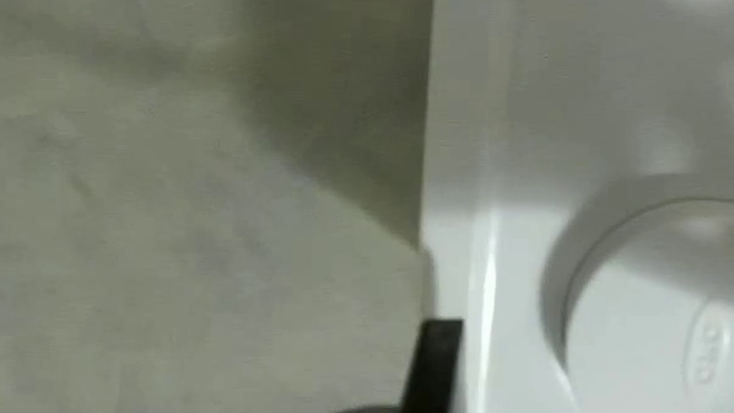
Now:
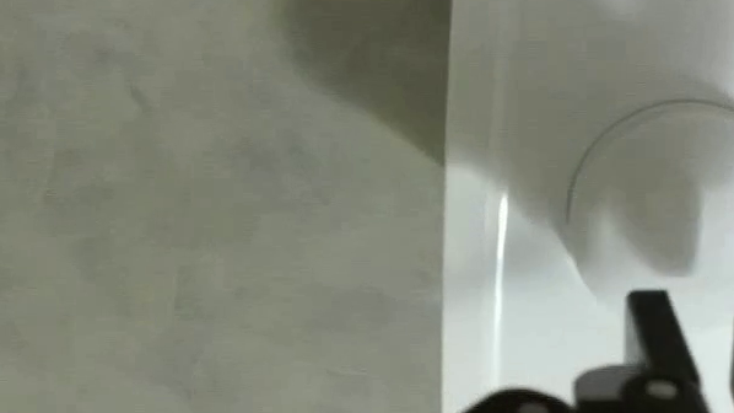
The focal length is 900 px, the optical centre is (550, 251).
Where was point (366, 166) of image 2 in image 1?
[329, 262]
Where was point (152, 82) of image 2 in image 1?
[97, 172]
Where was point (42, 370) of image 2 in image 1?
out of view
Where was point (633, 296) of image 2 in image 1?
moved
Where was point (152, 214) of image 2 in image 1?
[94, 313]
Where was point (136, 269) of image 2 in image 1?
[75, 372]
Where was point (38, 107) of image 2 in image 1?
out of view
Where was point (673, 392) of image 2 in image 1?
on the gripper
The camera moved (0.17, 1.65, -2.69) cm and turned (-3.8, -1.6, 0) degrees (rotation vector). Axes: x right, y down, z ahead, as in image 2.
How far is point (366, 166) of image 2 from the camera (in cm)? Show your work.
Same point in image 1: (329, 262)
Lens distortion: small
With the camera's turn undone = (329, 262) rotated by (3.8, 1.6, 0) degrees = (355, 202)
Disparity in y = 202 - 166 = 36 px
Pixels from centre = 202 - 251 = -49 px
Depth = (focal length * move down - pixels from centre * move ahead) / disparity = (900 * 1.65 - (-49) * (-2.69)) / 36 = (1485 - 131.81) / 36 = 1353.19 / 36 = 37.6 cm
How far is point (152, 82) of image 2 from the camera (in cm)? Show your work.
Same point in image 1: (97, 172)
Lens distortion: small
With the camera's turn undone = (97, 172) rotated by (3.8, 1.6, 0) degrees = (125, 113)
Disparity in y = 113 - 82 = 31 px
Pixels from centre = 113 - 251 = -138 px
Depth = (focal length * move down - pixels from centre * move ahead) / disparity = (900 * 1.65 - (-138) * (-2.69)) / 31 = (1485 - 371.22) / 31 = 1113.78 / 31 = 35.9 cm
